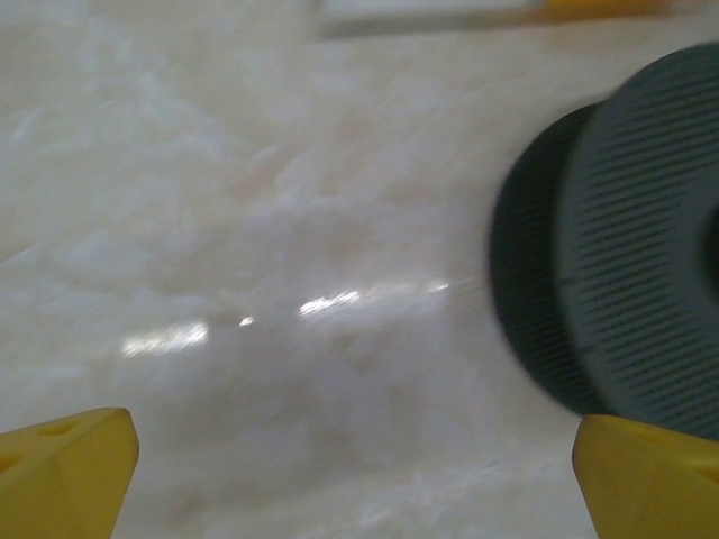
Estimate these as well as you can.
**Question:** How much distance lies between the point at (522, 371) and the point at (129, 380), point to point (inches)?
**Answer:** 8.3

**Question:** The point at (238, 176) or the point at (621, 487), farther from camera?
**Answer:** point at (238, 176)

**Question:** Along the viewing direction, how far away is the point at (522, 371) (inches)?
**Answer:** 9.9

**Question:** What distance separates the point at (114, 60) from the camera (inches)?
**Answer:** 8.8

**Question:** Checking: how far is the point at (621, 487) from the point at (114, 60) (inches)?
**Answer:** 10.6

